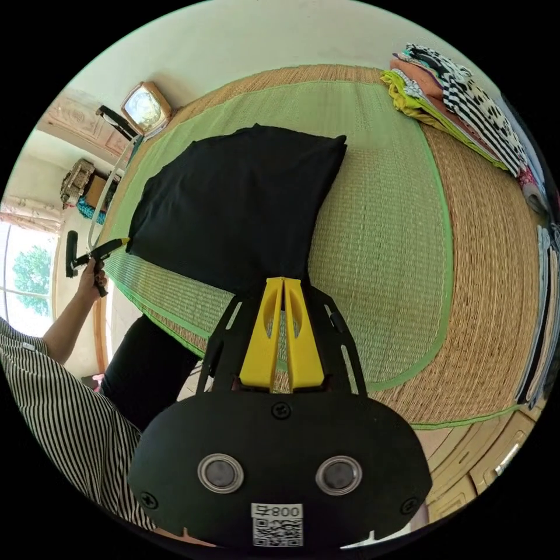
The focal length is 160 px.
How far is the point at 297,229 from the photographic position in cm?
20.5

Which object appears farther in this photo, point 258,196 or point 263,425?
point 258,196

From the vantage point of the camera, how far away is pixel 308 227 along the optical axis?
0.656 ft

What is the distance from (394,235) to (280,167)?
19.4 cm

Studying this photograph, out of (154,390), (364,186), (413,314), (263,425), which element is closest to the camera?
(263,425)

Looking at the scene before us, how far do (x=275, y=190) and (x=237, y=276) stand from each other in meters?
0.14

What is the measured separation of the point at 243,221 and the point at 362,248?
0.17 m

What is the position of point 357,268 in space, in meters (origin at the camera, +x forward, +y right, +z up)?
(0.183, 0.094, 0.019)

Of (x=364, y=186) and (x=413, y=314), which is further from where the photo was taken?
(x=364, y=186)

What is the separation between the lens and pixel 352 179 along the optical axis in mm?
194

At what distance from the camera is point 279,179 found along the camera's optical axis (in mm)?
220

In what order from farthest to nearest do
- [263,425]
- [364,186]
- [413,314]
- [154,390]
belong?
[154,390]
[364,186]
[413,314]
[263,425]

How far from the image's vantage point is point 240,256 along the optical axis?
0.740 ft

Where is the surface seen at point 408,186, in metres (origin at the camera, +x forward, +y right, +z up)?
(0.166, 0.185, 0.140)

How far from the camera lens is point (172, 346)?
0.31 m

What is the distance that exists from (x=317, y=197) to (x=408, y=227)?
0.13 meters

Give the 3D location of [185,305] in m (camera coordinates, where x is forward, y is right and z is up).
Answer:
(0.261, -0.165, -0.037)

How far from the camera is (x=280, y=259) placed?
0.687ft

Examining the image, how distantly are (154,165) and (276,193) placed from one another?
23.85 inches

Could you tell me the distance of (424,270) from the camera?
0.15 meters

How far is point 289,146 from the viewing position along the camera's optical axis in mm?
220

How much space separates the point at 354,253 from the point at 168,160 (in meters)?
0.63
